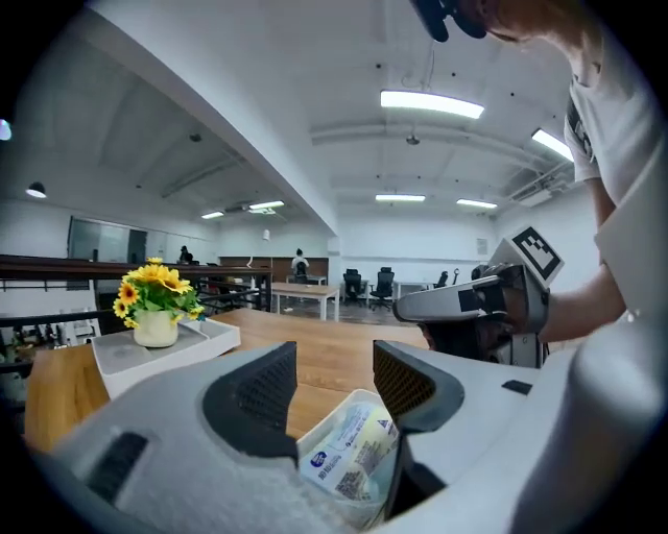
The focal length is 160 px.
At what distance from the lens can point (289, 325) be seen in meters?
0.69

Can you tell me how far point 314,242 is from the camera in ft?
18.34

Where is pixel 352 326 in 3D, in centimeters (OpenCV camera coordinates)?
(8.9, 28.2, 70.3)

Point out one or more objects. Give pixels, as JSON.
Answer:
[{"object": "packet", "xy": [350, 455]}]

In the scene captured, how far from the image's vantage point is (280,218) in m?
5.75

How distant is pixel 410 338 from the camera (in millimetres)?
562

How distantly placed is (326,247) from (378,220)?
2005 millimetres

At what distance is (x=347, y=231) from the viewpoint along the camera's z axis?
5.16 metres

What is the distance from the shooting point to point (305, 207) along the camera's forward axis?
2.73 m

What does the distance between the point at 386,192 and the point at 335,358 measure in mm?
4523

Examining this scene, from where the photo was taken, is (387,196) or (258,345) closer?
(258,345)

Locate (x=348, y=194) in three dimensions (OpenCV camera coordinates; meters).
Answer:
(0.452, -2.172, 4.484)

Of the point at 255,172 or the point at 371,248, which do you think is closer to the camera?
the point at 255,172

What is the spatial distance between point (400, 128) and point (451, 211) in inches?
145.97

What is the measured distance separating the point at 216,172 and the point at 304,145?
260.9 centimetres

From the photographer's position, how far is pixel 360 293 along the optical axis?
465.0 cm

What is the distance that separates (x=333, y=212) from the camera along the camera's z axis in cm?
449.8

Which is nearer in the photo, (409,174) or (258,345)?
(258,345)
